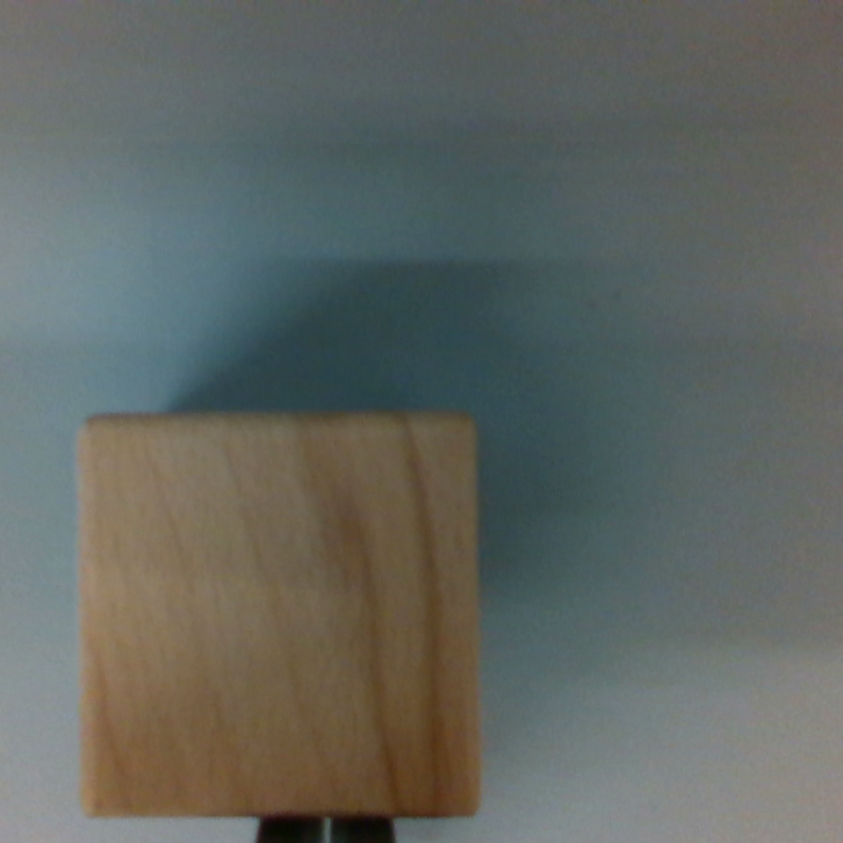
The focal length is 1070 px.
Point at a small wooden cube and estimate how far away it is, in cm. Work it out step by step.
Location: (281, 589)
Edge pixels: (81, 617), (476, 614)
Size in pixels = sqrt((476 - 81)**2 + (617 - 614)**2) = 395 px
Actual size ~ 4.3 cm
Depth = focal length * actual size / size in pixels = 1070 * 4.3 / 395 = 11.6 cm
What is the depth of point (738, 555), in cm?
16.0
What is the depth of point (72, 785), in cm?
16.1
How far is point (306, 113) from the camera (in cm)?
15.6
